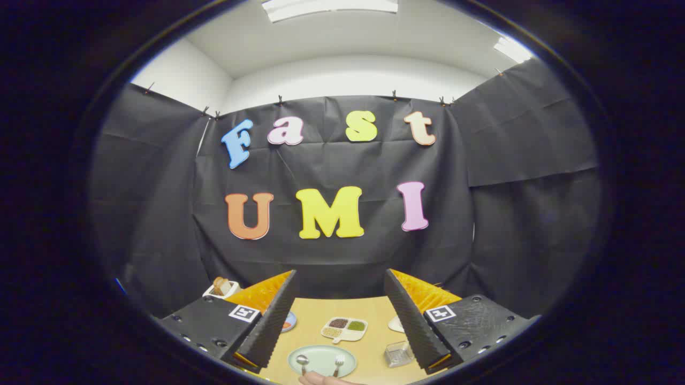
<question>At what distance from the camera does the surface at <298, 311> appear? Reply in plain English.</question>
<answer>The surface at <298, 311> sits about 59.2 cm away.</answer>
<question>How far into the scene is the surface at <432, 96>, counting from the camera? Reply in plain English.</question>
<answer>Somewhere near 100.6 cm.</answer>
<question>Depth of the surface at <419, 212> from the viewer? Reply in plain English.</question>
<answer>It's about 89.3 cm away.</answer>
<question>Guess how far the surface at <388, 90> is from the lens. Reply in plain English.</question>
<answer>Somewhere near 100.5 cm.</answer>
